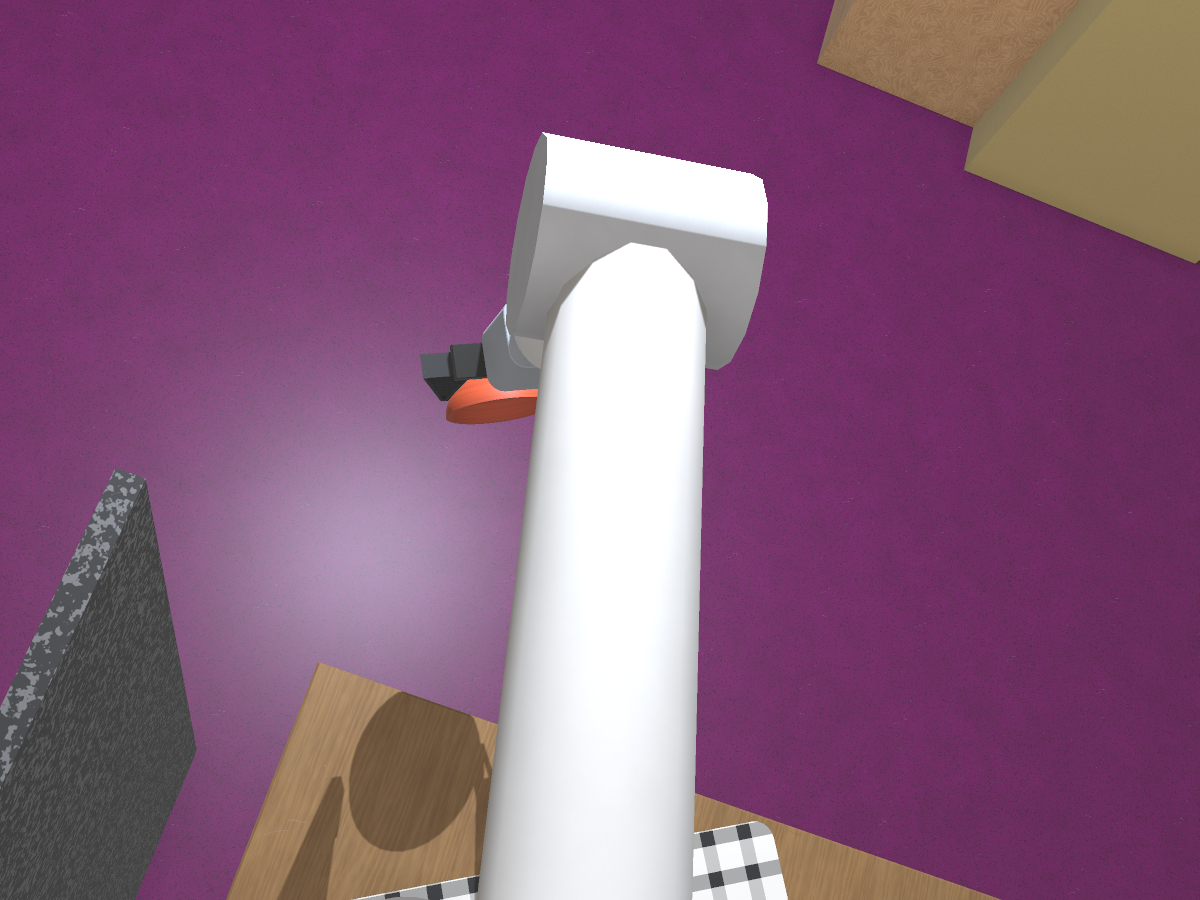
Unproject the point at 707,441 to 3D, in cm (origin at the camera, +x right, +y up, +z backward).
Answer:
(17.1, 1.3, -222.3)

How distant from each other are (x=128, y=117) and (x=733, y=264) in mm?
1731

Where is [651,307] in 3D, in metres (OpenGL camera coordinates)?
(0.025, 0.069, -0.682)

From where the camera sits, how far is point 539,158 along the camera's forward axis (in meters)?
0.740

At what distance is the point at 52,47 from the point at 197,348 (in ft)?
1.844

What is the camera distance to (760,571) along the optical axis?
2.164 m

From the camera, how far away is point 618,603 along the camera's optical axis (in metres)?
0.577

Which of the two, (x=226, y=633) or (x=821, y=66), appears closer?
(x=226, y=633)

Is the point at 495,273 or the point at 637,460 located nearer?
the point at 637,460

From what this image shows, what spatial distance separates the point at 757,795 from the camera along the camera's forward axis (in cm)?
203.7

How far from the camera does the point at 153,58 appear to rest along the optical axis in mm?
2236

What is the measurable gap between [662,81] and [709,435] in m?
0.665

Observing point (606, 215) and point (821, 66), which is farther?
point (821, 66)

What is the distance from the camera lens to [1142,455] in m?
2.409

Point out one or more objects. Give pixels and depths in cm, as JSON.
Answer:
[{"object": "bowl", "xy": [492, 409], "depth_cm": 107.6}]

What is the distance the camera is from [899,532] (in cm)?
224.5

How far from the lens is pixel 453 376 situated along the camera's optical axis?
0.936 metres

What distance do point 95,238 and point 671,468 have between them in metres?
1.704
